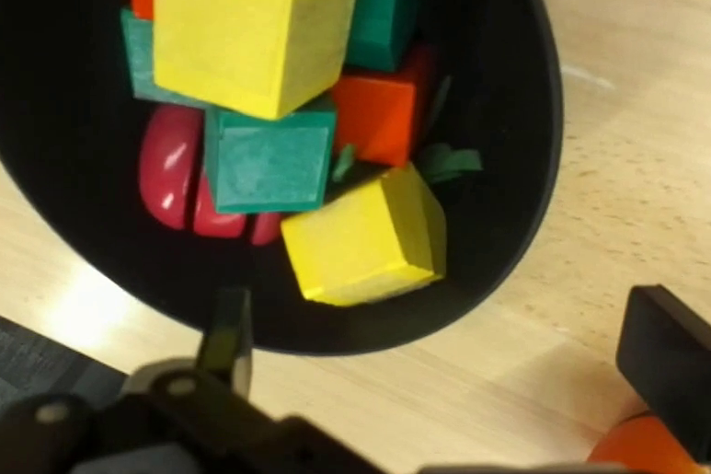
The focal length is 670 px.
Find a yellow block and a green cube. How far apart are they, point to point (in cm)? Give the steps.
Yellow block: pixel (252, 9), depth ≈ 15.1 cm
Green cube: pixel (384, 14), depth ≈ 17.5 cm
Difference in the image plane ≈ 3.2 cm
Depth difference = 17.5 - 15.1 = 2.4 cm
Straight-line distance = sqrt(difference in the image plane^2 + depth difference^2) = sqrt(3.2^2 + 2.4^2) = 4.0 cm
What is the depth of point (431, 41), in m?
0.210
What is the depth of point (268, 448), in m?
0.089
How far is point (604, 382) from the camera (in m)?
0.289
